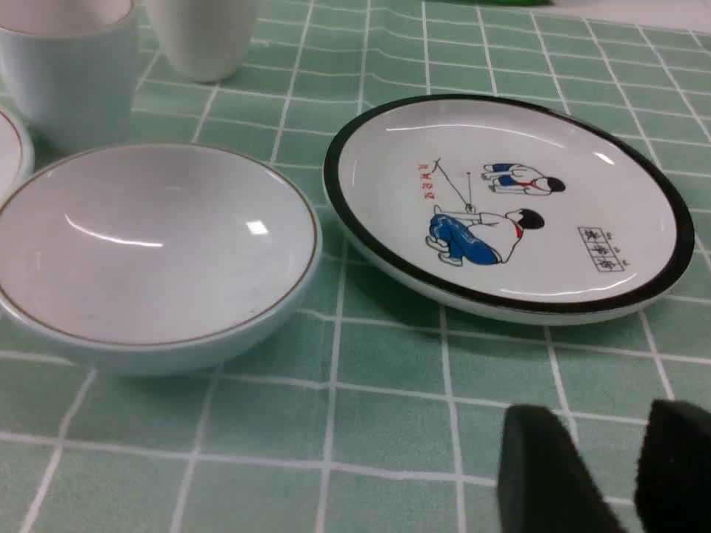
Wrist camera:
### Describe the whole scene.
A dark-rimmed white plate with a drawing on it and a pale, thin-rimmed bowl sit on a green surface crossed by white lines. Two pale cups and part of another dish are at the upper left, and something green is just visible at the top edge. Dark, blurry gripper fingers show at the lower right.

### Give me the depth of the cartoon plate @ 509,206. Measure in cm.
39.6 centimeters

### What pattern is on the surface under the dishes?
A grid of white lines

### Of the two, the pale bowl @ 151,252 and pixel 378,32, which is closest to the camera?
the pale bowl @ 151,252

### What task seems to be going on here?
The gripper seems to be handling or arranging dishes on a table, though it isn't holding any of them in view.

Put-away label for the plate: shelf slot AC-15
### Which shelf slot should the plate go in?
The plate should go in shelf slot AC-15.

